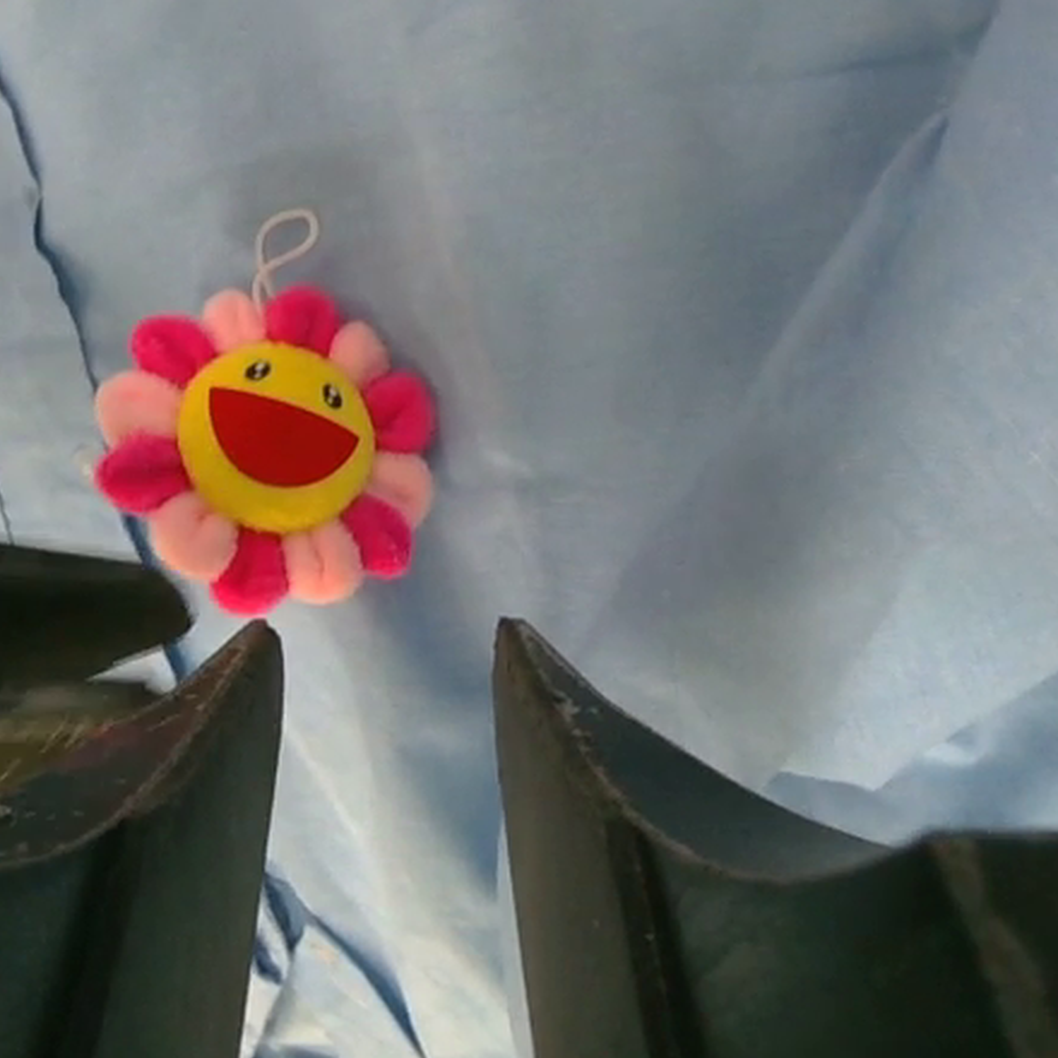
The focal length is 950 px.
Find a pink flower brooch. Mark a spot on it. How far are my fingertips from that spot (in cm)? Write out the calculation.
Where the fingertips would meet: at (387, 629), depth ≈ 14.9 cm
Pink flower brooch: at (263, 431), depth ≈ 18.4 cm
Ahead = object depth − fingertip depth = 18.4 − 14.9 = 3.5 cm
Right of the fingertips ≈ -2.5 cm
Down from the fingertips ≈ -3.4 cm
Total distance = √(ahead² + right² + down²) = √(3.5² + (-2.5)² + (-3.4)²) = 5.5 cm
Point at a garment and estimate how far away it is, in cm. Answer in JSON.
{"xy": [761, 227], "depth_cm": 15.9}
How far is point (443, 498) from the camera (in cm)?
20.8
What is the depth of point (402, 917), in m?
0.242
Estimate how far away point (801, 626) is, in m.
0.172
